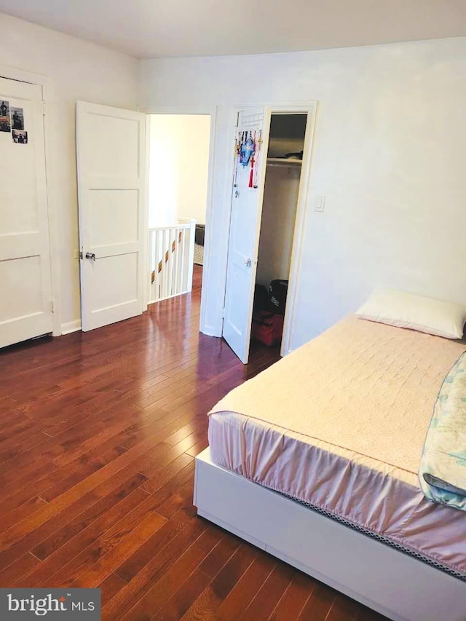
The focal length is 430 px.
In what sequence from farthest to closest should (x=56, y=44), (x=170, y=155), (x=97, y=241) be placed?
1. (x=170, y=155)
2. (x=97, y=241)
3. (x=56, y=44)

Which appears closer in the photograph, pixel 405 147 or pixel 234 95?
pixel 405 147

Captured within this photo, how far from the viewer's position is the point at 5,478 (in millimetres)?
2193

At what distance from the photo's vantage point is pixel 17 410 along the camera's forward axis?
2775mm

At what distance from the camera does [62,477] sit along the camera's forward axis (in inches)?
88.1

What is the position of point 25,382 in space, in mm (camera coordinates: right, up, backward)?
(-1503, -523, -3139)

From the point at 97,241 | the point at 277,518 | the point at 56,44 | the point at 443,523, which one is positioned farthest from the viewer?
the point at 97,241

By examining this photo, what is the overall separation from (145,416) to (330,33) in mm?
2772

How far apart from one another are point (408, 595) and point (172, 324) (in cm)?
337

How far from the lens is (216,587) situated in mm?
1709

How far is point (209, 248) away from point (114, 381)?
62.9 inches

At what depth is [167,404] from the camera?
299 centimetres

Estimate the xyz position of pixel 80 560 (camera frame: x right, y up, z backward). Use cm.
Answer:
(-63, -103, -178)

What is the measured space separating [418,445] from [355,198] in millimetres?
2141

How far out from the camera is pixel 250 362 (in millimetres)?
3766

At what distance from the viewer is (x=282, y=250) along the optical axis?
458cm

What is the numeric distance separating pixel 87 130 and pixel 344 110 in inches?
84.6

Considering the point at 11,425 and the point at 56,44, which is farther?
the point at 56,44

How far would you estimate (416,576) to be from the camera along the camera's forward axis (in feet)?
5.02

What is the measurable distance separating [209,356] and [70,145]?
219 cm

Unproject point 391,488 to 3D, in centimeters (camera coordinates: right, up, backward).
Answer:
(56, -63, -152)

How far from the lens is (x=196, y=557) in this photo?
1.84m
